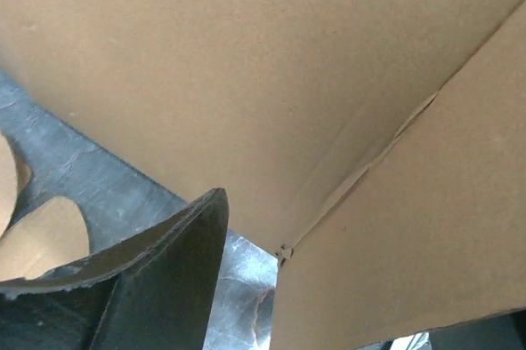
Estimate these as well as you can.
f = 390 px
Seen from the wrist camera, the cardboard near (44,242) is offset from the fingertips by 15.4 centimetres to the left.
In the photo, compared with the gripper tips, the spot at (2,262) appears lower.
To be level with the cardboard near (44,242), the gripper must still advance 1.5 centimetres.
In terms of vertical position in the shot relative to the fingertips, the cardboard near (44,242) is further down.
